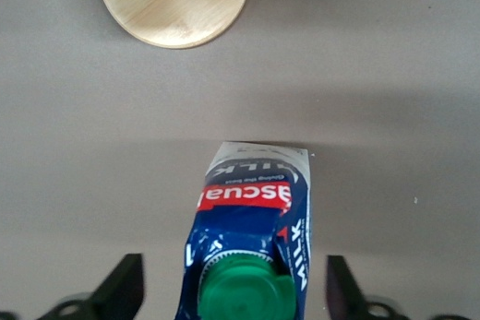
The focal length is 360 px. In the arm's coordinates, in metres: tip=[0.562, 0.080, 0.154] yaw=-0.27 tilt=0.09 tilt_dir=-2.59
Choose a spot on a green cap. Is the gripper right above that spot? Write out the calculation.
Green cap: pixel (248, 300)
Where the gripper would land: (234, 280)
Offset right in the image ≈ 0.011 m
Offset up in the image ≈ 0.013 m (measured parallel to the ground, though from here the point appears below the landing spot)
Image right, in the arm's axes = (cos(yaw), sin(yaw)) = (cos(-0.27), sin(-0.27)) = (0.964, -0.267)
Image up, in the arm's axes = (-sin(yaw), cos(yaw)) = (0.267, 0.964)
Move = offset right × image right + offset up × image up = 0.011 × (0.964, -0.267) + 0.013 × (0.267, 0.964) = (0.014, 0.010) m
New position = tip + move = (0.562, 0.080) + (0.014, 0.010) = (0.576, 0.090) m
Length of the move = √(0.014² + 0.010²) = 0.017 m
Lined up (within 0.02 m)? 0.017 < 0.02, so yes
